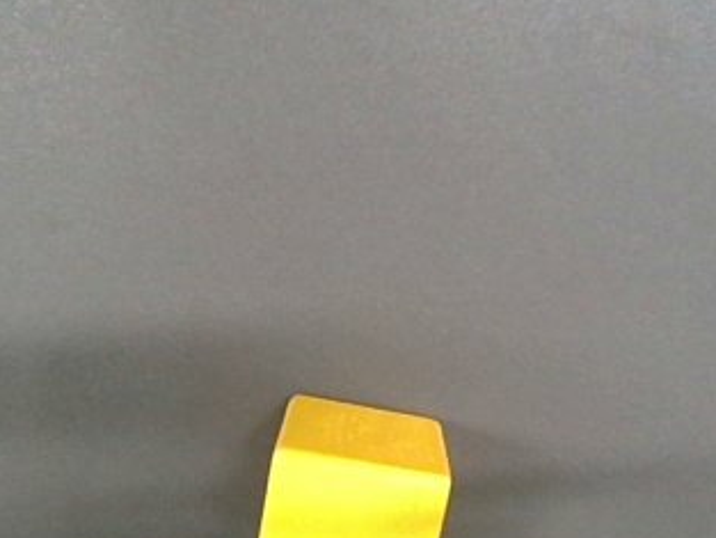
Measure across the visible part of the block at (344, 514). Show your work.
True span ≈ 4.9 cm
Opposite edges: (264, 499), (439, 533)
Span in the image = √((439 - 264)² + (533 - 499)²) = 178 px
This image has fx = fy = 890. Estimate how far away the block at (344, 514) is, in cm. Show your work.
Distance from the camera = focal length · true span / span in the image = 890 · 4.9 / 178 = 24.5 cm
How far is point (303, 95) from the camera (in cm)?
27.2
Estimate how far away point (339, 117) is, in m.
0.273
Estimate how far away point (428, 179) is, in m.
0.277
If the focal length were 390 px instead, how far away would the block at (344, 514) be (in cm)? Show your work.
Distance from the camera = focal length · true span / span in the image = 390 · 4.9 / 178 = 10.7 cm
